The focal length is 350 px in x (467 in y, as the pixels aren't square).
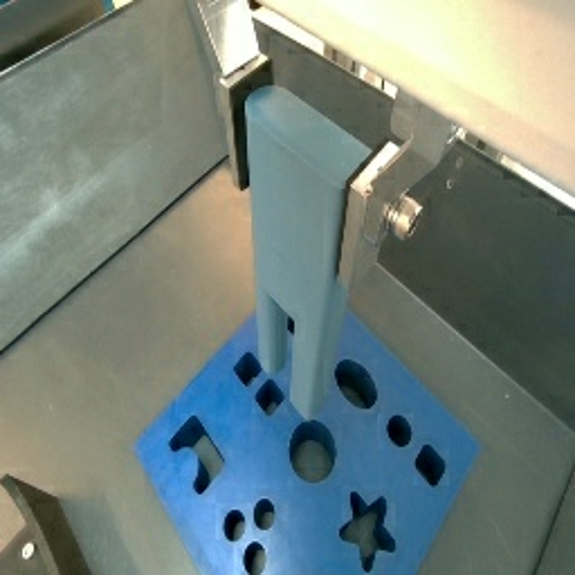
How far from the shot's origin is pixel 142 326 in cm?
44.2

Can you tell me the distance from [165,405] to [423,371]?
297mm

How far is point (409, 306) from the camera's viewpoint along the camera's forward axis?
442 millimetres

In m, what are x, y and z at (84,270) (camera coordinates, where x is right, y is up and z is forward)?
(-0.270, 0.017, 0.478)

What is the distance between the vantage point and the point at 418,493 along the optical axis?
0.303m

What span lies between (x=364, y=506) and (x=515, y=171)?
10.08 inches

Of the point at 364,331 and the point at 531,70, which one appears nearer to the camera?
the point at 531,70

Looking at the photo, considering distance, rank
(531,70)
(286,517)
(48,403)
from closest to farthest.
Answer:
1. (531,70)
2. (286,517)
3. (48,403)

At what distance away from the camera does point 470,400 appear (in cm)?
38.6

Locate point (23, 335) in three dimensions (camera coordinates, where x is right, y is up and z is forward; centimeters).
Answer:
(-32.9, -4.7, 44.3)

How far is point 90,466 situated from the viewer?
1.213ft

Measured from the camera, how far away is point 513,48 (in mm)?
63

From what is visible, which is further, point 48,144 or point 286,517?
point 48,144

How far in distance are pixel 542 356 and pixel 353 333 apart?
0.639 ft

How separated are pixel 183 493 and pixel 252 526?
66mm

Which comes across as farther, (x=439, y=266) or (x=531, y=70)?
(x=439, y=266)

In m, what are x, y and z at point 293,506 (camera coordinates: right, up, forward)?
(0.010, -0.142, 0.302)

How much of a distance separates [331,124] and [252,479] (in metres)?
0.260

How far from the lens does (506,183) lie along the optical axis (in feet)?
1.022

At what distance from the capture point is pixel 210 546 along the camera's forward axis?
0.290 metres

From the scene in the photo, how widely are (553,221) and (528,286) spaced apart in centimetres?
5.9

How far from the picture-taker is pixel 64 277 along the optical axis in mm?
465

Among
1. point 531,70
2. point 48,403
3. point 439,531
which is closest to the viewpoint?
point 531,70
